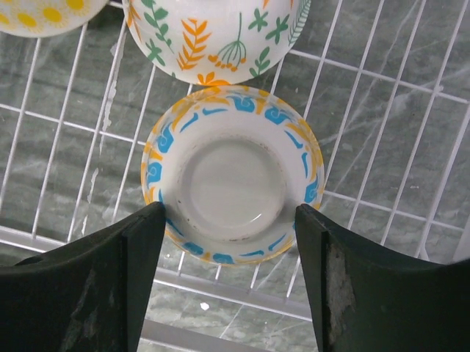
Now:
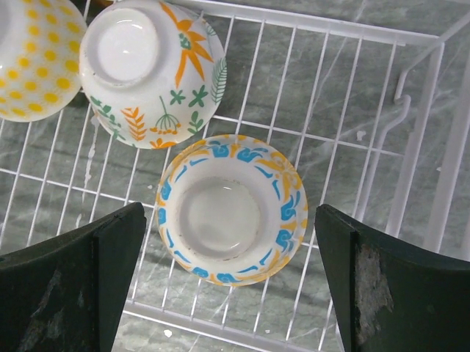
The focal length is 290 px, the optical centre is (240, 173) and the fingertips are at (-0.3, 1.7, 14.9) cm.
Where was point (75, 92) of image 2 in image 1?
[104, 1]
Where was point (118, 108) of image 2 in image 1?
[179, 15]
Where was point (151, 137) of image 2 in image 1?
[203, 68]
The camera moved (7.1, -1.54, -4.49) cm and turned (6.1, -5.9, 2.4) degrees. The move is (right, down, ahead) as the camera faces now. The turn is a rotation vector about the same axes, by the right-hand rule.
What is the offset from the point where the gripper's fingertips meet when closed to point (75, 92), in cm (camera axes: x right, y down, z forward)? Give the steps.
Match in image 1: (104, 1)
Lens distortion: small
Without the rotation = (104, 1) rotated by (-6.1, 5.9, -2.4) degrees = (139, 51)
Disparity in x = 139 − 75 = 64 px
Pixels from centre = 139 − 240 = -101 px
Depth = (focal length × move right − pixels from centre × move ahead) / disparity = (290 × 7.1 − (-101) × (-4.49)) / 64 = (2059 − 453.49) / 64 = 1605.51 / 64 = 25.1 cm
Right of the camera ≈ -14.5 cm
Down from the camera ≈ -7.2 cm
Offset = (right, down, depth) − fingertips = (-14.5, -7.2, 25.1) − (-0.3, 1.7, 14.9) = (-14.2, -8.9, 10.2) cm
Between the fingers? no
